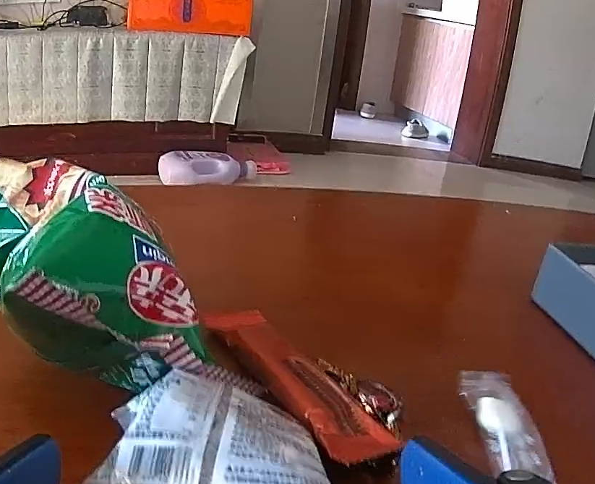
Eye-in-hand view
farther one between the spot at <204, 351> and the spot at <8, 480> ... The spot at <204, 351>
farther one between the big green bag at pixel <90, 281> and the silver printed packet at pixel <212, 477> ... The big green bag
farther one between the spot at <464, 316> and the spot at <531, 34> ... The spot at <531, 34>
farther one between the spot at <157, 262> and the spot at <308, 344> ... The spot at <308, 344>
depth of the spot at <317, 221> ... 411 mm
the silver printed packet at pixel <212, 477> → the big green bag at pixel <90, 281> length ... 70 mm
